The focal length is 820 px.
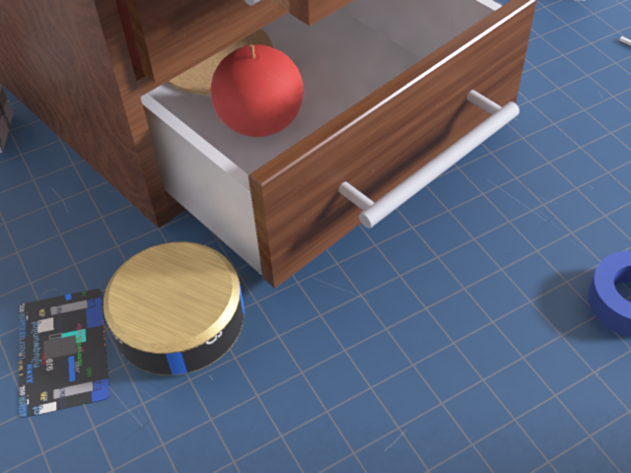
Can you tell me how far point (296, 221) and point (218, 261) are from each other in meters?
0.06

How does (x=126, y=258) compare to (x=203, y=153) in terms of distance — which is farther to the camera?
(x=126, y=258)

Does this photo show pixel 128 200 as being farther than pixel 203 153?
Yes

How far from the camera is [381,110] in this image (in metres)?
0.51

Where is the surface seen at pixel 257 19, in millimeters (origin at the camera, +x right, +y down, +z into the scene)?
(-37, -139, 526)

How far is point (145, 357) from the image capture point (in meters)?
0.50

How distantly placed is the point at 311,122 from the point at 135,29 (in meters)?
0.20

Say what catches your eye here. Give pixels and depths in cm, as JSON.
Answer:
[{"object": "card", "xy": [62, 353], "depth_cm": 53.0}, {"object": "can", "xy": [175, 307], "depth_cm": 50.8}]

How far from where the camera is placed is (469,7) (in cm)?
60.7

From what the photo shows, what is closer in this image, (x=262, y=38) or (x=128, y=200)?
(x=128, y=200)

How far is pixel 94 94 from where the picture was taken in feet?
1.75

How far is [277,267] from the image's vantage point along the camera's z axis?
20.74 inches

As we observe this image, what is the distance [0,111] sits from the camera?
649mm

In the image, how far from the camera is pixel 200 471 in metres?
0.48

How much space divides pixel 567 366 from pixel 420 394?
0.10 m

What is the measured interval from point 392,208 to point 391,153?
0.05 m

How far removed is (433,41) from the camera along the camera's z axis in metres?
0.66

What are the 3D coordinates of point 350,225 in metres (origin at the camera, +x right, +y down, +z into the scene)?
(0.024, -0.008, 0.564)
